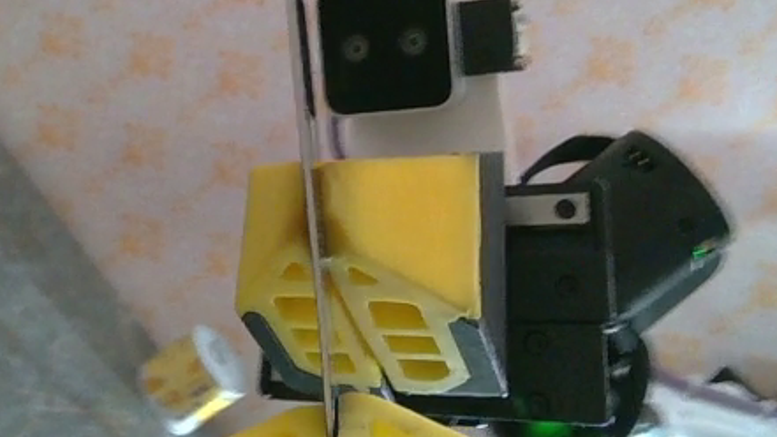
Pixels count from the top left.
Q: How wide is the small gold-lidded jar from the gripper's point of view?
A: My estimate is 8 centimetres.
